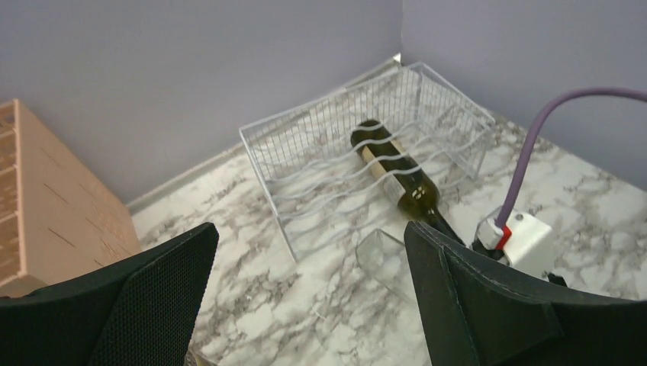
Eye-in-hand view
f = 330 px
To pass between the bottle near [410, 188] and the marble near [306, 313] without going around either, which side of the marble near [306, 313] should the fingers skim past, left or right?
right

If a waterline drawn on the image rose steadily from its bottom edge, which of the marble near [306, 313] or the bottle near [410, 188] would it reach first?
the marble

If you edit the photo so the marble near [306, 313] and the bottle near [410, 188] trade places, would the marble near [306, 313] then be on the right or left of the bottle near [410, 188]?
right

